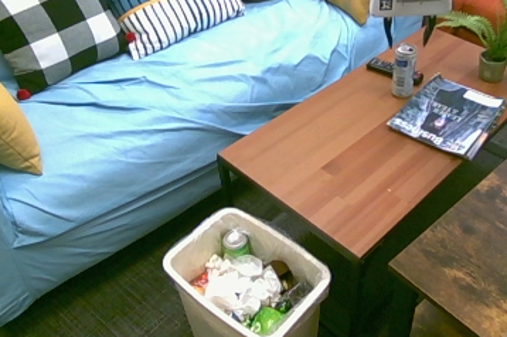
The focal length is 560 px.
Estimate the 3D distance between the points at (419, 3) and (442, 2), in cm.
5.5
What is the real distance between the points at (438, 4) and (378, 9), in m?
0.145
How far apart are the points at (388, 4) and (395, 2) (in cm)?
1.8
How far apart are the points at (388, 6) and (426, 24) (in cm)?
11.6
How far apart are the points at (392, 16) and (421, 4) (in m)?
0.073
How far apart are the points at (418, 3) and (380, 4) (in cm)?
9.3
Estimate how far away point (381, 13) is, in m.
1.368
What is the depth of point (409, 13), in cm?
137.1
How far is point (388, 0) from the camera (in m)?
1.351
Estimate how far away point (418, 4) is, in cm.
135.8
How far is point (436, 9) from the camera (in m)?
1.367
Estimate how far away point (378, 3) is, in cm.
135.2
